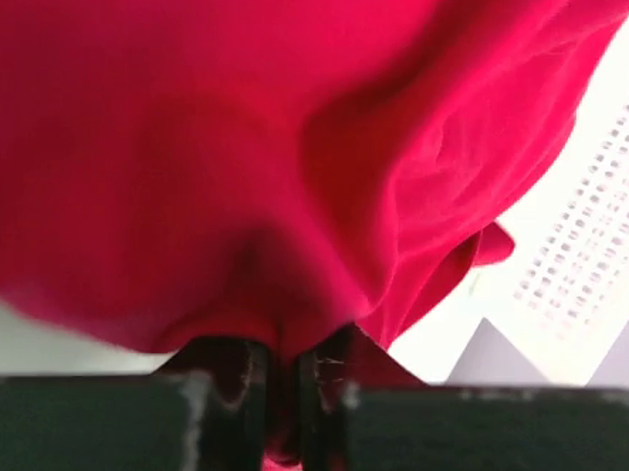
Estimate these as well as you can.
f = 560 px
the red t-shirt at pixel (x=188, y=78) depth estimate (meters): 0.097
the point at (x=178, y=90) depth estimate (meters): 0.097
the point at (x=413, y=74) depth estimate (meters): 0.120
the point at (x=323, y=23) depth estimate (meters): 0.105
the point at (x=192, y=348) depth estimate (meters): 0.089
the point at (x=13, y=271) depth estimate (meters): 0.105
